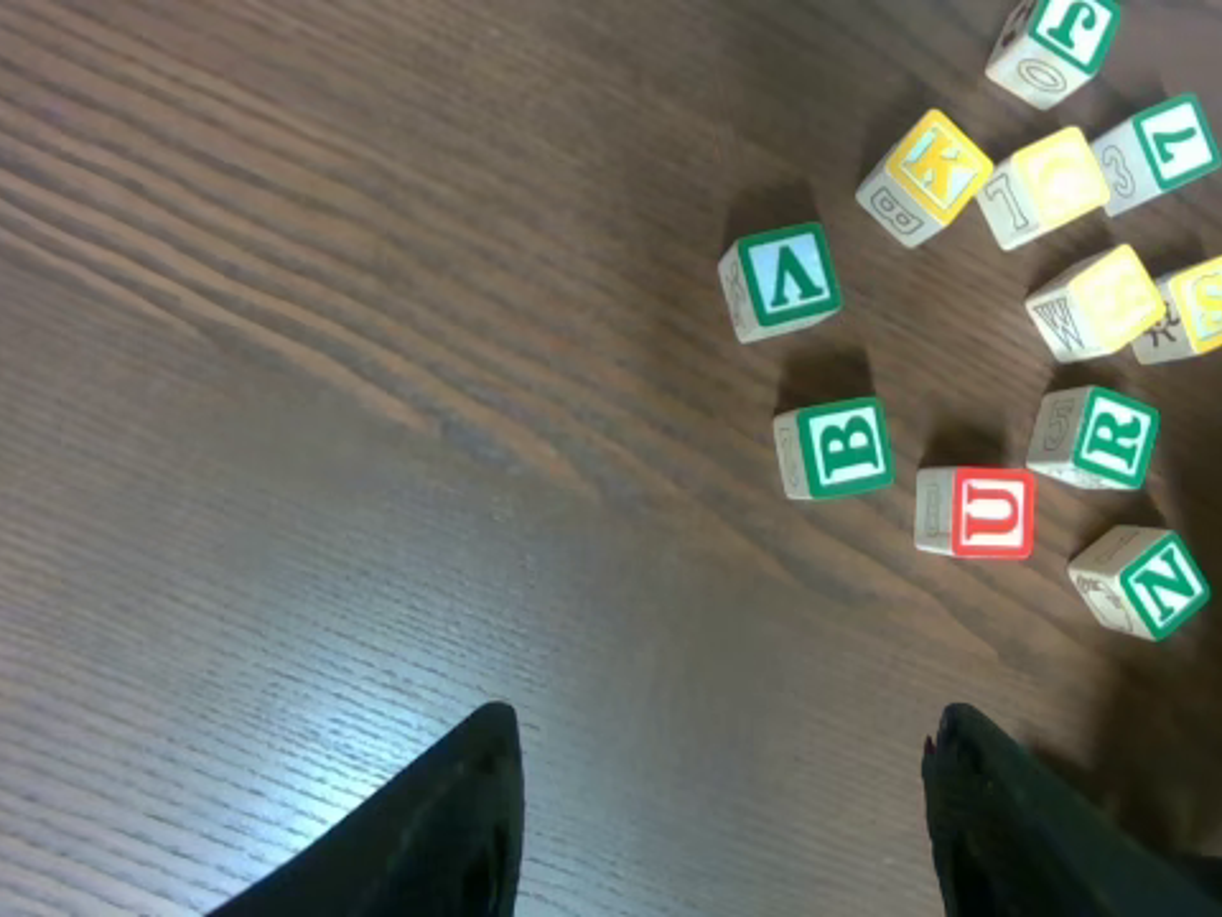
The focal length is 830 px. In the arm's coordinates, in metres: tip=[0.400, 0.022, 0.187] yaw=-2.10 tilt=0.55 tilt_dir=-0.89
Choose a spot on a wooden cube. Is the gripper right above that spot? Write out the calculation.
Wooden cube: at (1101, 304)
Spot straight below the gripper: (596, 584)
Error right in the picture ~ 0.172 m
Error up in the picture ~ 0.100 m
Picture right, in the arm's axes = (cos(yaw), sin(yaw)) = (cos(-2.10), sin(-2.10)) = (-0.505, -0.863)
Picture up, in the arm's axes = (-sin(yaw), cos(yaw)) = (0.863, -0.505)
Move = error right * picture right + error up * picture up = 0.172 * (-0.505, -0.863) + 0.100 * (0.863, -0.505) = (-0.001, -0.199) m
Target = tip + move = (0.400, 0.022) + (-0.001, -0.199) = (0.399, -0.177) m
Distance to move = sqrt((-0.001)**2 + (-0.199)**2) = 0.199 m
Lined up (within 0.02 m)? 0.199 >= 0.02, so no
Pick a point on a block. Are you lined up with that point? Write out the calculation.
Block: at (920, 189)
Spot straight below the gripper: (596, 584)
Error right in the picture ~ 0.103 m
Error up in the picture ~ 0.135 m
Picture right, in the arm's axes = (cos(yaw), sin(yaw)) = (cos(-2.10), sin(-2.10)) = (-0.505, -0.863)
Picture up, in the arm's axes = (-sin(yaw), cos(yaw)) = (0.863, -0.505)
Move = error right * picture right + error up * picture up = 0.103 * (-0.505, -0.863) + 0.135 * (0.863, -0.505) = (0.064, -0.157) m
Target = tip + move = (0.400, 0.022) + (0.064, -0.157) = (0.464, -0.135) m
Distance to move = sqrt(0.064**2 + (-0.157)**2) = 0.170 m
Lined up (within 0.02 m)? 0.170 >= 0.02, so no
